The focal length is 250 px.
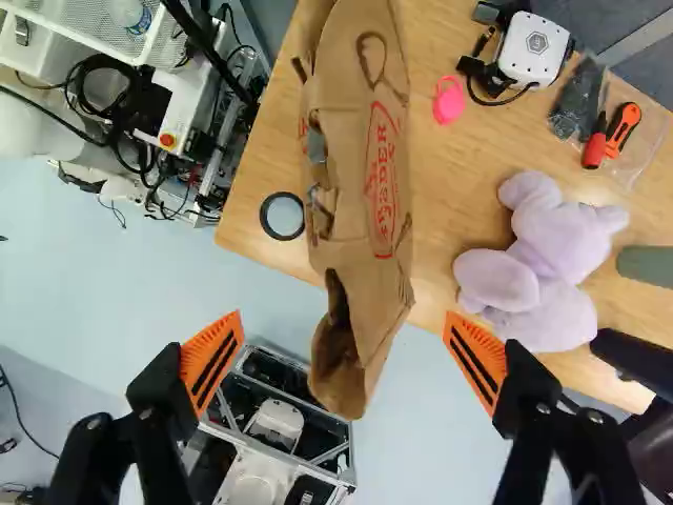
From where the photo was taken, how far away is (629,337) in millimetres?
485

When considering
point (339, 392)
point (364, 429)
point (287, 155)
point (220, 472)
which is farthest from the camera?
point (364, 429)

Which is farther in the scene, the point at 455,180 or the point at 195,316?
the point at 195,316

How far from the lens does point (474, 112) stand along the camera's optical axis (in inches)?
18.38

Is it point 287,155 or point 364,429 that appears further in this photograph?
point 364,429

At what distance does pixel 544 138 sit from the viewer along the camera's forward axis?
0.475 meters

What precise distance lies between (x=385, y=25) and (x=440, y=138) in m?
0.294

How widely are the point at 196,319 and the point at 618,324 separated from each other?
150.8 cm

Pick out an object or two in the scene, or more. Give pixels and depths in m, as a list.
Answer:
- bag [357, 209]: 0.201 m

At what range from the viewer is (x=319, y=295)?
1.227 metres

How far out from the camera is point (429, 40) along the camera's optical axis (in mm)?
447

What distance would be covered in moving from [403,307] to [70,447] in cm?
26.1

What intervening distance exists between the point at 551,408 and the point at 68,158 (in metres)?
0.907

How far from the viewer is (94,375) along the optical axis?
49.57 inches

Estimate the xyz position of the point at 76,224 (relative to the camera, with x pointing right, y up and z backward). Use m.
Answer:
(-1.252, 0.179, -1.155)

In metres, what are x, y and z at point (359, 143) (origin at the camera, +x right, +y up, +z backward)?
(0.011, 0.095, -0.201)

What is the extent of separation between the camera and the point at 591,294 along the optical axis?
0.525 m

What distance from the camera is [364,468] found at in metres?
1.386
